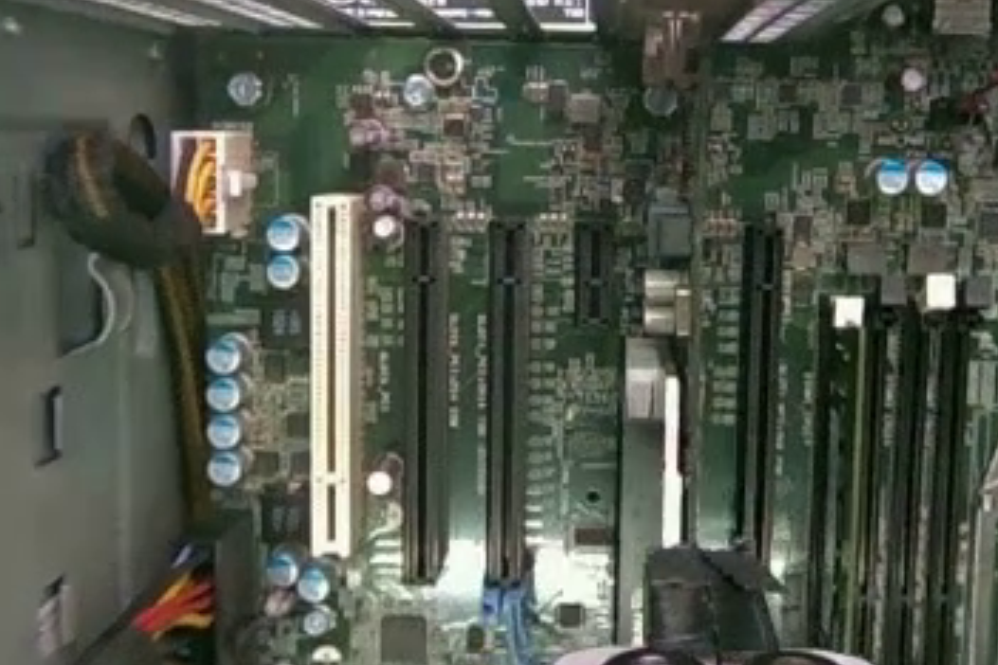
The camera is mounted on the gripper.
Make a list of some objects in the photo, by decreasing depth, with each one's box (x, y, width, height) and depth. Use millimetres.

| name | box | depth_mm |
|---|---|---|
| black RAM slot | [486, 222, 46, 361] | 276 |
| black RAM slot | [401, 222, 51, 363] | 274 |
| black RAM slot | [736, 225, 49, 335] | 274 |
| black RAM slot | [572, 222, 42, 102] | 274 |
| blue capacitor | [264, 546, 37, 42] | 272 |
| blue capacitor | [873, 156, 40, 40] | 269 |
| blue capacitor | [208, 452, 39, 37] | 269 |
| blue capacitor | [205, 415, 40, 37] | 268 |
| blue capacitor | [205, 378, 40, 34] | 267 |
| blue capacitor | [205, 332, 48, 43] | 267 |
| blue capacitor | [264, 213, 43, 40] | 266 |
| white PCI slot | [310, 193, 54, 364] | 261 |

